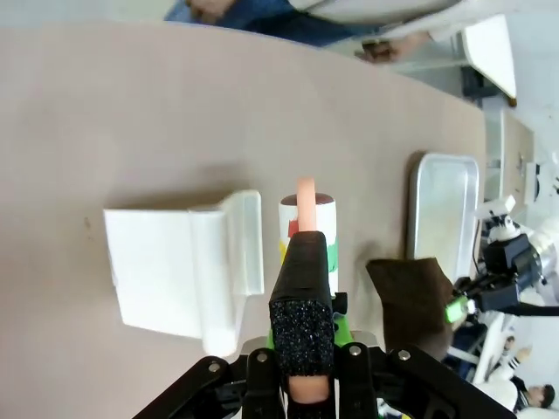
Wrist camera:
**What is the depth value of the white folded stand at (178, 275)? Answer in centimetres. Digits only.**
22.5

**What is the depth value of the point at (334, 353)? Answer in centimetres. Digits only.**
10.1

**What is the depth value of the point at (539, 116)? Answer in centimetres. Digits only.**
228.4

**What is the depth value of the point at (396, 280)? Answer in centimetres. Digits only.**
39.9

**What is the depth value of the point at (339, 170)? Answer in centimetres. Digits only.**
38.8

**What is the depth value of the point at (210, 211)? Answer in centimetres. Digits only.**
19.9

